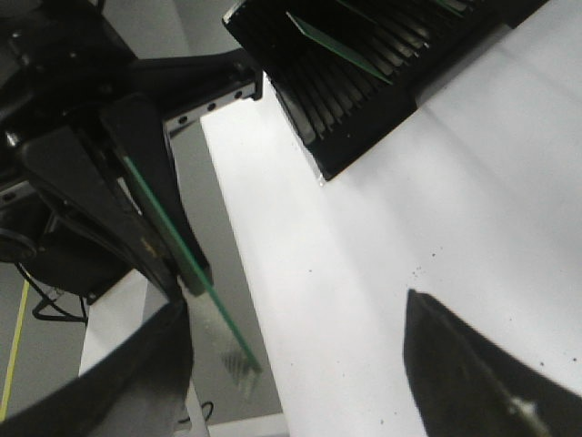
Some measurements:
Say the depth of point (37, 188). ~16.6 centimetres
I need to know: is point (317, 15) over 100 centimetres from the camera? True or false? false
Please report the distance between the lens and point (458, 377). ~8.3 centimetres
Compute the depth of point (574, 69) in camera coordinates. ~28.5 centimetres
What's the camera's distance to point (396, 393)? ~25.6 centimetres
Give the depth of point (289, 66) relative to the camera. ~45.9 centimetres
